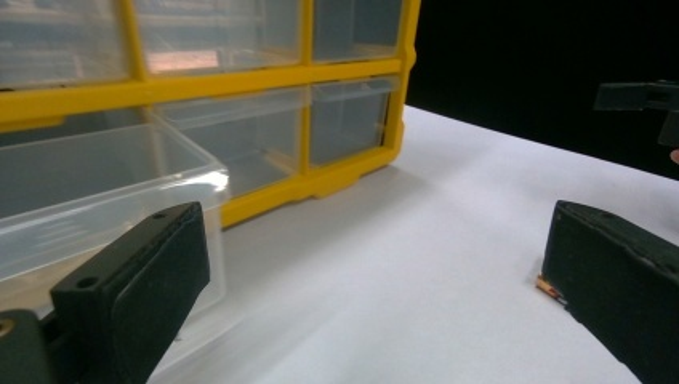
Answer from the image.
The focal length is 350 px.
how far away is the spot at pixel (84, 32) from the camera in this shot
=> 173 mm.
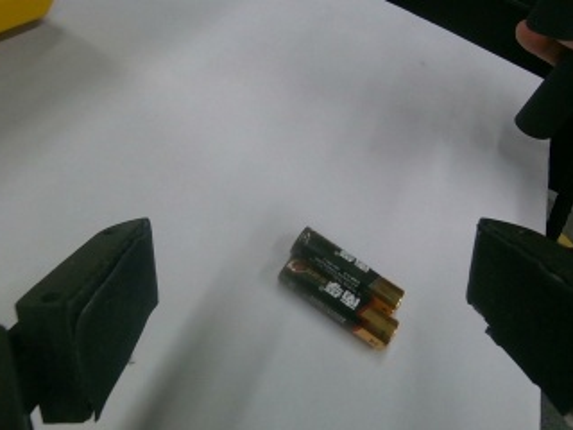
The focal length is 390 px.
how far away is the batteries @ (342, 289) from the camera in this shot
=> 155 mm.
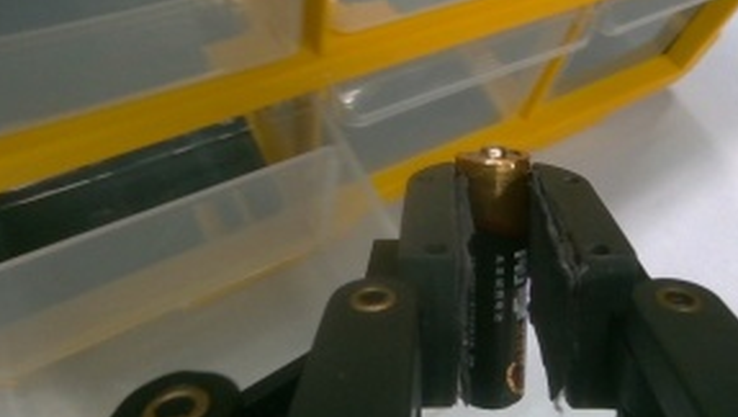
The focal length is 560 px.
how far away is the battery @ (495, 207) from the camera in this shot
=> 89 mm.
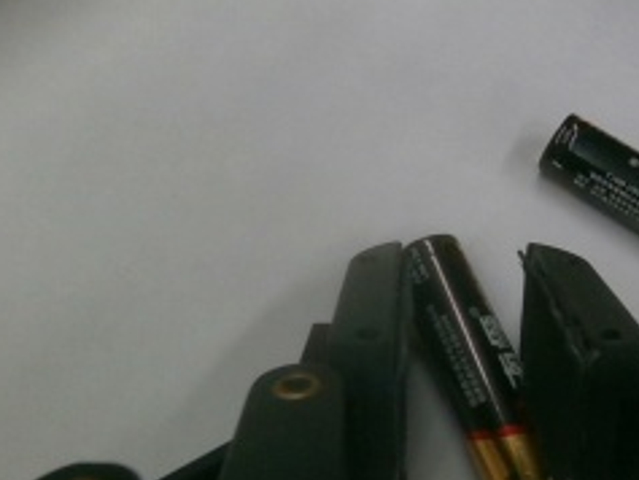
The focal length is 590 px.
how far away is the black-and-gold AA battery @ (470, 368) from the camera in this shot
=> 92 mm.
